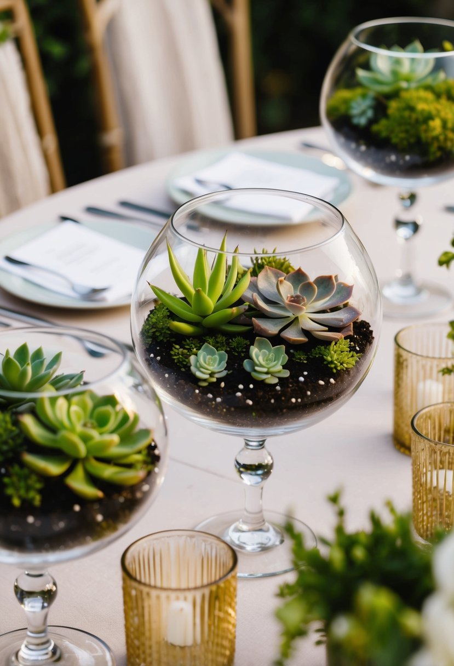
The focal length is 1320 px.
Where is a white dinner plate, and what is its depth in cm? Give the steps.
Pixel: (262, 154)
Edge pixels: (167, 182), (348, 177)
Size in the image = √((348 - 167)² + (182 - 177)²) = 181 px
True size ≈ 23.3 cm
Depth = focal length × true size / size in the image = 1320 × 23.3 / 181 = 169.9 cm
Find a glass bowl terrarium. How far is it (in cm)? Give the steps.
Pixel: (257, 333)
Edge pixels: (254, 575), (257, 191)
Size in the image = √((257 - 254)² + (575 - 191)²) = 384 px
True size ≈ 29.0 cm
Depth = focal length × true size / size in the image = 1320 × 29.0 / 384 = 99.7 cm
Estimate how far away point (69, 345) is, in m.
0.94
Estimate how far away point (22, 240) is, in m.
1.51
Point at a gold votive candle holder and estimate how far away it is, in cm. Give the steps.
Pixel: (420, 375)
Edge pixels: (401, 451), (433, 323)
Size in the image = √((433 - 401)² + (451 - 323)²) = 132 px
True size ≈ 11.5 cm
Depth = focal length × true size / size in the image = 1320 × 11.5 / 132 = 115.0 cm
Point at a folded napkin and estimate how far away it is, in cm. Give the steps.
Pixel: (262, 178)
Edge pixels: (175, 178), (332, 191)
Size in the image = √((332 - 175)² + (191 - 178)²) = 158 px
True size ≈ 19.6 cm
Depth = focal length × true size / size in the image = 1320 × 19.6 / 158 = 163.7 cm
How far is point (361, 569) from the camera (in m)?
0.77
